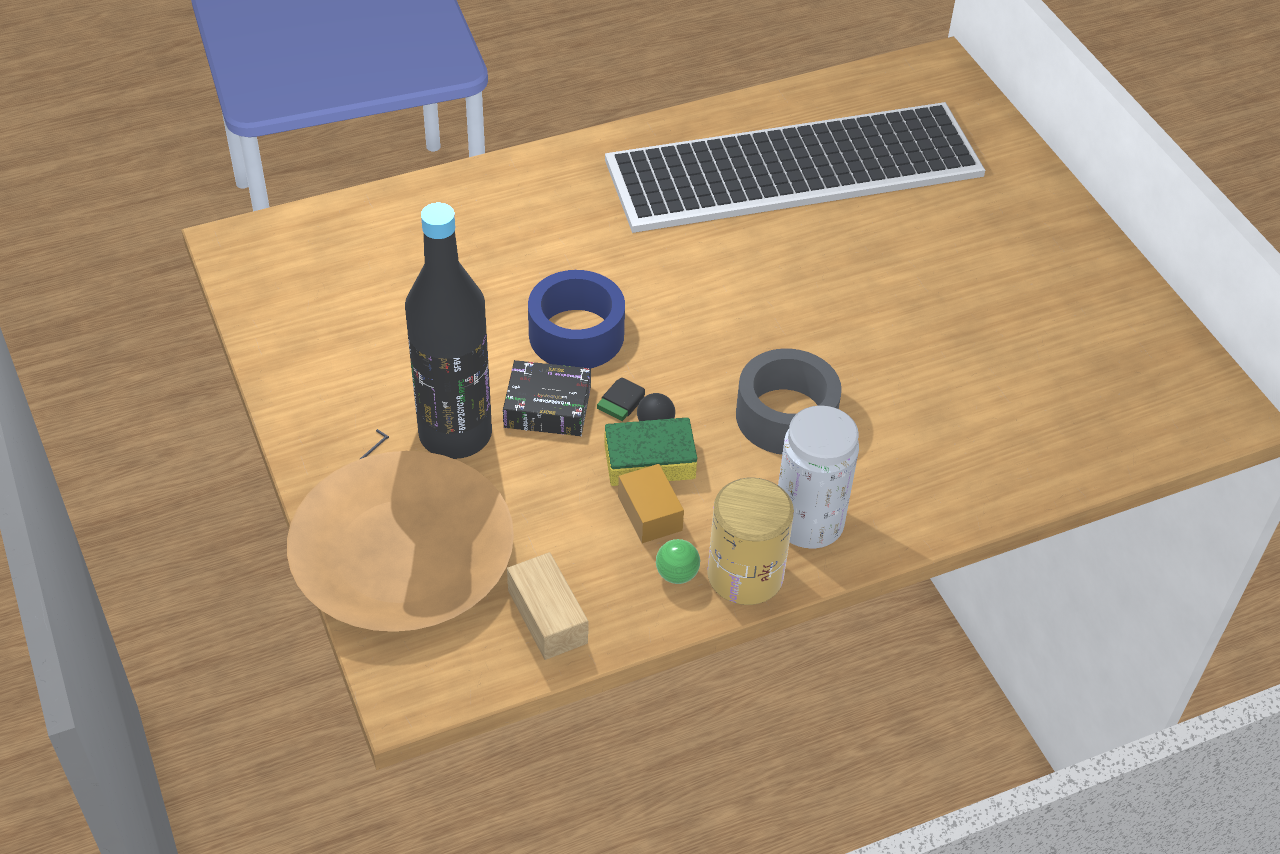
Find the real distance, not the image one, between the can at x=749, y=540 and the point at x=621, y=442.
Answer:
0.7 ft.
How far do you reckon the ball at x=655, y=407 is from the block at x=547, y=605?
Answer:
0.9 ft.
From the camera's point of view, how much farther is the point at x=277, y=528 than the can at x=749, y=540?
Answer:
4.1 ft.
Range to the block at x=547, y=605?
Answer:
5.3 ft.
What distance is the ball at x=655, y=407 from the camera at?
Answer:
5.8 ft.
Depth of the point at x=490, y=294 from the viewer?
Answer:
6.3 ft.
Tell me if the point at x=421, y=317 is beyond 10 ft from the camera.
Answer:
No.
